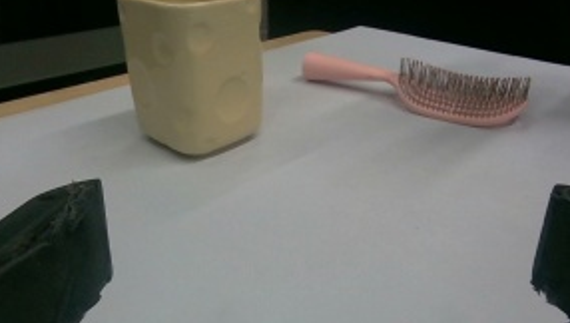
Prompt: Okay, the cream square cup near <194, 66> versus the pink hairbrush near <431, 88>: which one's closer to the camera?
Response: The cream square cup.

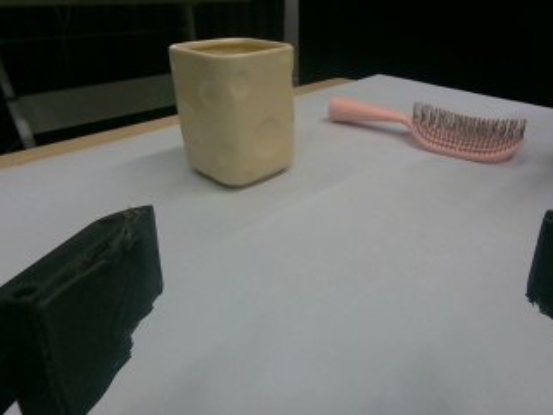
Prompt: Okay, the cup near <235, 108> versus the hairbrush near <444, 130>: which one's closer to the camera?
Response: The cup.

